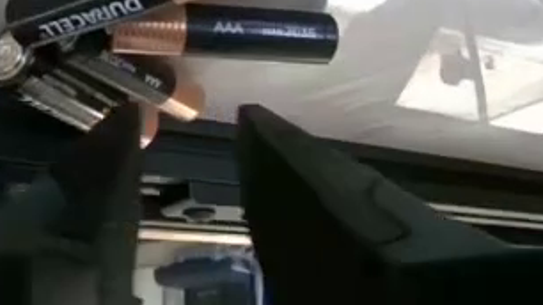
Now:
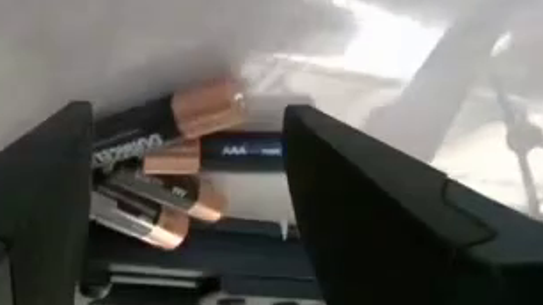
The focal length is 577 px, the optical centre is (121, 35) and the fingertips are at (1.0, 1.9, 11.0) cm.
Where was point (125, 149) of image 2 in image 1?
[91, 17]
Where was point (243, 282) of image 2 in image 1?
[214, 190]
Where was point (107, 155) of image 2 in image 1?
[67, 23]
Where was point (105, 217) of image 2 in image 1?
[60, 108]
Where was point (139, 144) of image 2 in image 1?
[111, 10]
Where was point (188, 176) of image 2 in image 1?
[168, 59]
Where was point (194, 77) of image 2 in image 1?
out of view
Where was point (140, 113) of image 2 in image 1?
out of view
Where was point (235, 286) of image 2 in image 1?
[204, 194]
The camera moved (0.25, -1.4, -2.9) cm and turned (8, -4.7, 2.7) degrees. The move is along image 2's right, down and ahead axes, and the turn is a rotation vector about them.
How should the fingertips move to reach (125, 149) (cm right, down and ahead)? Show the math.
Match in image 1: (91, 17)
Lens distortion: small
With the camera's turn undone = (91, 17) rotated by (-8, 4.7, -2.7) degrees = (139, 98)
Shift in y = 98 - 149 = -51 px
Pixels from centre = 98 - 35 = 63 px
Depth = (focal length * move down - pixels from centre * move ahead) / shift = (577 * (-1.4) - 63 * (-2.9)) / (-51) = (-807.8 - (-182.7)) / (-51) = -625.1 / (-51) = 12.3 cm
Right of the camera = (x - centre x) * depth / focal length = (125 - 121) * 12.3 / 577 = 0.1 cm
Down from the camera = (y - centre y) * depth / focal length = (149 - 35) * 12.3 / 577 = 2.4 cm
From the fingertips = (right, down, depth) - fingertips = (0.1, 2.4, 12.3) - (1.0, 1.9, 11.0) = (-0.9, 0.5, 1.3) cm
Is that point where the fingertips would close? maybe
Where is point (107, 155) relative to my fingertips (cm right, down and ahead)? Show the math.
Match in image 1: (67, 23)
Lens distortion: small
With the camera's turn undone = (67, 23) rotated by (-8, 4.7, -2.7) degrees = (116, 105)
Shift in y = 105 - 155 = -50 px
Pixels from centre = 105 - 35 = 70 px
Depth = (focal length * move down - pixels from centre * move ahead) / shift = (577 * (-1.4) - 70 * (-2.9)) / (-50) = (-807.8 - (-203)) / (-50) = -604.8 / (-50) = 12.1 cm
Right of the camera = (x - centre x) * depth / focal length = (107 - 121) * 12.1 / 577 = -0.3 cm
Down from the camera = (y - centre y) * depth / focal length = (155 - 35) * 12.1 / 577 = 2.5 cm
From the fingertips = (right, down, depth) - fingertips = (-0.3, 2.5, 12.1) - (1.0, 1.9, 11.0) = (-1.3, 0.6, 1.1) cm
Is that point where the fingertips would close? maybe
